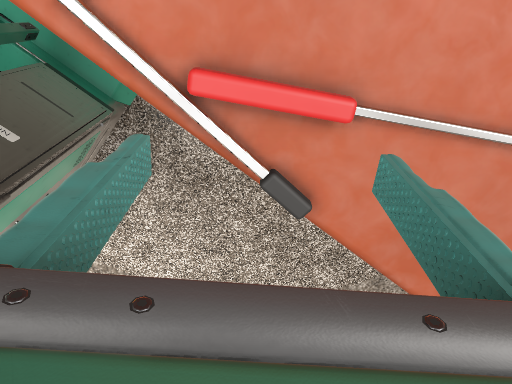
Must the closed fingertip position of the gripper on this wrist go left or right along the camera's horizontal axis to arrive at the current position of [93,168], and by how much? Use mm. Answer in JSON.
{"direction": "left", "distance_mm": 73}

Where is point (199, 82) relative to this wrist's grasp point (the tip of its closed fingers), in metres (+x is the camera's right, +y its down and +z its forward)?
(-0.062, -0.095, 0.160)

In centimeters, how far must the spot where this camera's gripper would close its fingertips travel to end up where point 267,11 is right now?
22.4

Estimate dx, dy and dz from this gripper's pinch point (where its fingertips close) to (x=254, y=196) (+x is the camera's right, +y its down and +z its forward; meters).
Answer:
(-0.010, 0.032, 1.094)

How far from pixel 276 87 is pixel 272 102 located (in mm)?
15

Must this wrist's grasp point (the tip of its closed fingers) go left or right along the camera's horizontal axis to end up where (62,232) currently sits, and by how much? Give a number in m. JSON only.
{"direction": "left", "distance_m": 0.064}

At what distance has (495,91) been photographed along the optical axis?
1.295 feet

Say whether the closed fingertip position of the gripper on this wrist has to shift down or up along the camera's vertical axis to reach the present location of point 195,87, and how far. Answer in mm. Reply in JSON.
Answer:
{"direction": "up", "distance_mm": 91}

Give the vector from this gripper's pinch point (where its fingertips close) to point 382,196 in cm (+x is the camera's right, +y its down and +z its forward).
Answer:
(6.4, 1.8, -1.0)

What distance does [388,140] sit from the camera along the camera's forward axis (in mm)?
419

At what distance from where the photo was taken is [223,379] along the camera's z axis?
0.187ft

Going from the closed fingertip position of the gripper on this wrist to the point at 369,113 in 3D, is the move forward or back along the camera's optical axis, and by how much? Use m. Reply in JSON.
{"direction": "forward", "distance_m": 0.188}

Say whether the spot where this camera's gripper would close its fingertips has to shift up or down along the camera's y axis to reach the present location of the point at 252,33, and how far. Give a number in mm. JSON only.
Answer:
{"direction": "up", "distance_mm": 146}

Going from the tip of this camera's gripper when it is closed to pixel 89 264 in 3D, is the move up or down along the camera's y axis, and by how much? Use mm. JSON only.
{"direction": "down", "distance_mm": 42}

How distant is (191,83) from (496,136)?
0.341 meters

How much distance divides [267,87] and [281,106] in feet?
0.080

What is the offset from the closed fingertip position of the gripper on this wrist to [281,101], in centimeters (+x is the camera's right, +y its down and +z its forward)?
(2.1, -7.8, 16.8)

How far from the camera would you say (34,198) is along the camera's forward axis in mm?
700

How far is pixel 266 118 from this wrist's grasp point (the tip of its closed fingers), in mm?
211

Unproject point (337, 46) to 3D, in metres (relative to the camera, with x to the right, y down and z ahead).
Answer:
(0.084, -0.150, 0.375)
